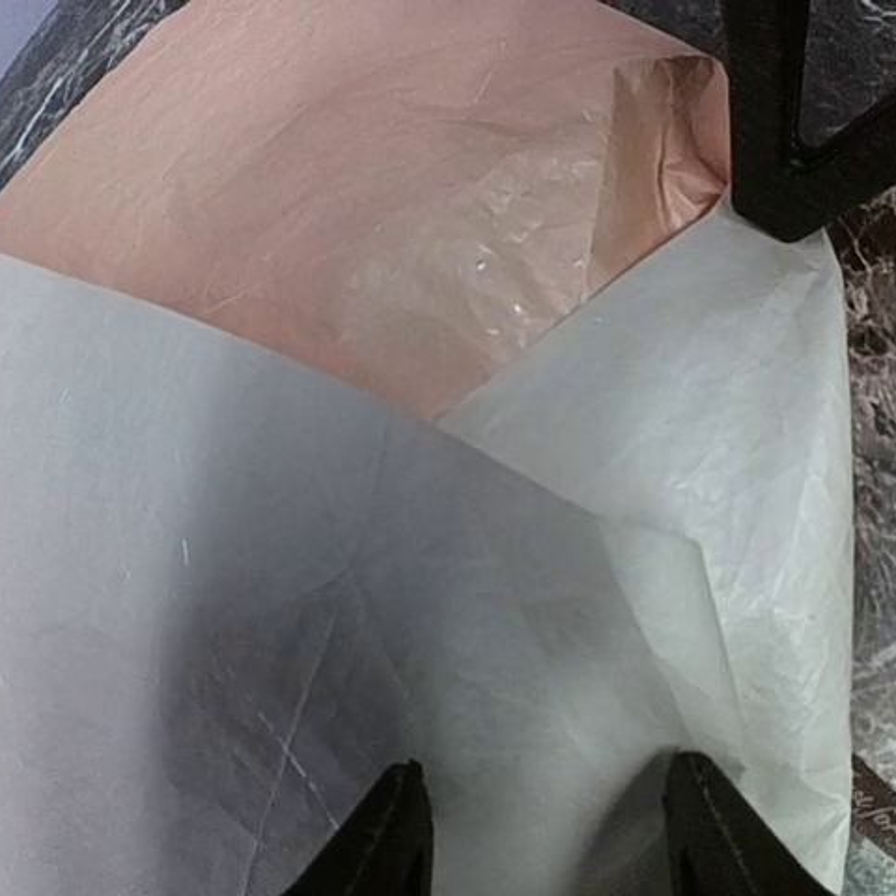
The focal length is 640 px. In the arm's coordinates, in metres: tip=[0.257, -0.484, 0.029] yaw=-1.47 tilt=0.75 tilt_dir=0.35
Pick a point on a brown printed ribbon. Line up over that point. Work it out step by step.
Brown printed ribbon: at (889, 822)
Where the gripper would land: (549, 789)
Gap right in the image ≈ 0.059 m
Gap up in the image ≈ -0.013 m
Image right, in the arm's axes = (cos(yaw), sin(yaw)) = (cos(-1.47), sin(-1.47)) = (0.101, -0.995)
Image up, in the arm's axes = (-sin(yaw), cos(yaw)) = (0.995, 0.101)
Move = gap right × image right + gap up × image up = 0.059 × (0.101, -0.995) + (-0.013) × (0.995, 0.101) = (-0.007, -0.060) m
Target = tip + move = (0.257, -0.484) + (-0.007, -0.060) = (0.250, -0.544) m
Distance to move = √((-0.007)² + (-0.060)²) = 0.060 m
Lined up already (within 0.02 m)? 0.060 ≥ 0.02, so no
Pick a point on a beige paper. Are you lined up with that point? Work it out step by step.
Beige paper: at (383, 187)
Where the gripper would land: (549, 789)
Gap right in the image ≈ -0.038 m
Gap up in the image ≈ 0.128 m
Image right, in the arm's axes = (cos(yaw), sin(yaw)) = (cos(-1.47), sin(-1.47)) = (0.101, -0.995)
Image up, in the arm's axes = (-sin(yaw), cos(yaw)) = (0.995, 0.101)
Move = gap right × image right + gap up × image up = -0.038 × (0.101, -0.995) + 0.128 × (0.995, 0.101) = (0.124, 0.051) m
Target = tip + move = (0.257, -0.484) + (0.124, 0.051) = (0.381, -0.433) m
Distance to move = √(0.124² + 0.051²) = 0.134 m
Lined up (within 0.02 m)? 0.134 ≥ 0.02, so no
